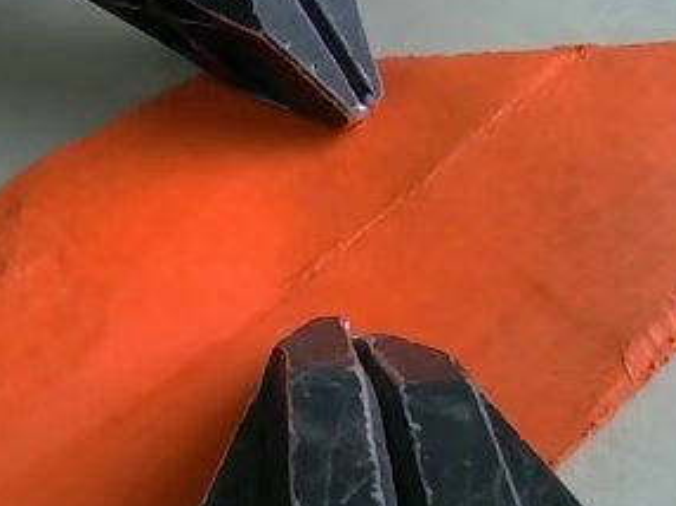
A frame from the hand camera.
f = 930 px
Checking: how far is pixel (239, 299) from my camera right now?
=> approx. 4.5 inches
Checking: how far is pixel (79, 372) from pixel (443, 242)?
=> approx. 1.9 inches
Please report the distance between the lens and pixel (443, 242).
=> approx. 4.7 inches
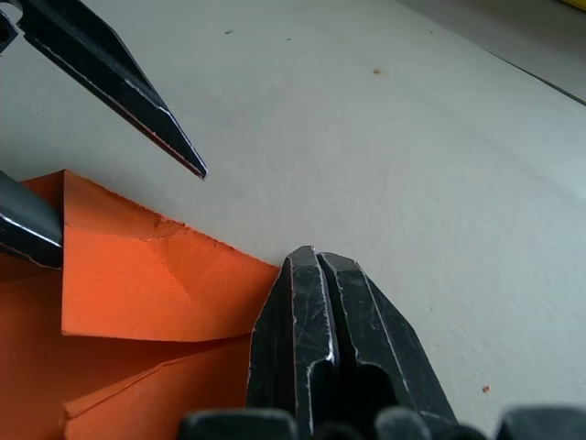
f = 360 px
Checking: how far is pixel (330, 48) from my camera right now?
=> approx. 6.6 inches
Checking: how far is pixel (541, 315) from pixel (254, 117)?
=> approx. 4.5 inches
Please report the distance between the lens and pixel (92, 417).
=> approx. 3.0 inches
